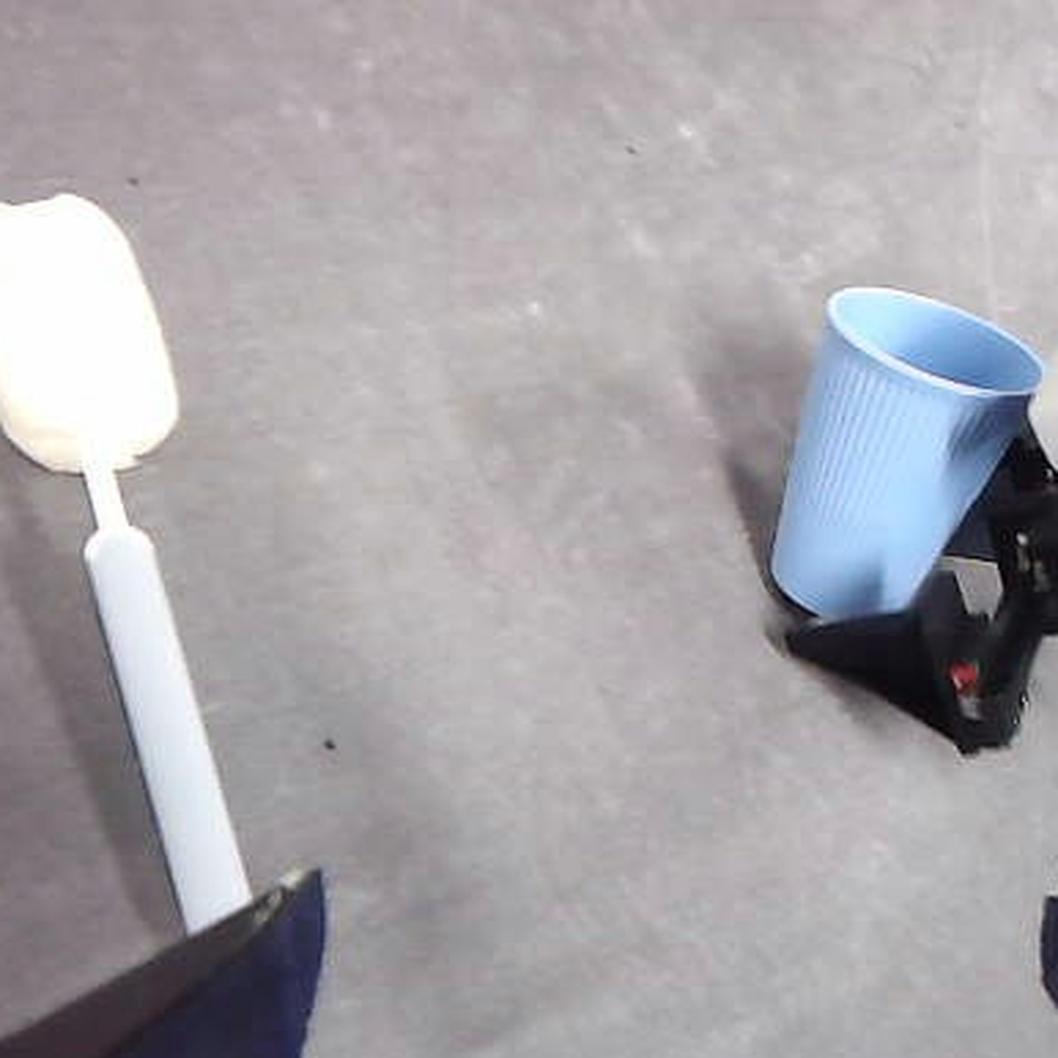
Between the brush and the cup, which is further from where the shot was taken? cup
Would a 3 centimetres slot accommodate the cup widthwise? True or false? False.
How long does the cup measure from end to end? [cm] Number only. 12.2
